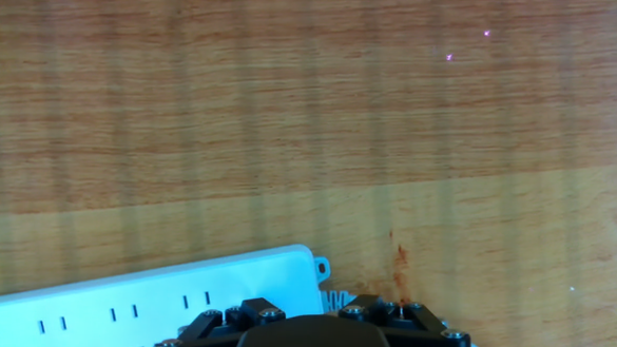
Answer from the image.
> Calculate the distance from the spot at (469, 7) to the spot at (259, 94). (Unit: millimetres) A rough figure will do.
140
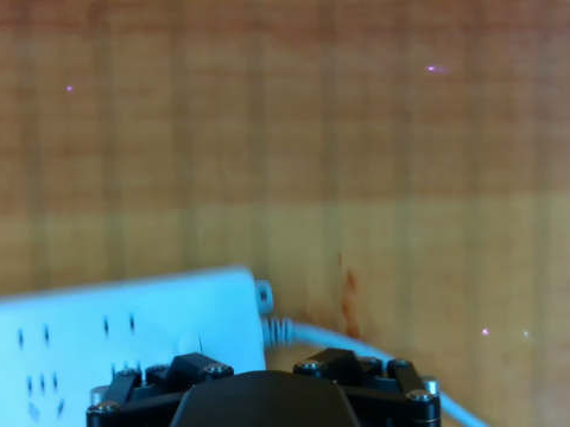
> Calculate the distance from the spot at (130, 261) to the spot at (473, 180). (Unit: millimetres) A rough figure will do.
197
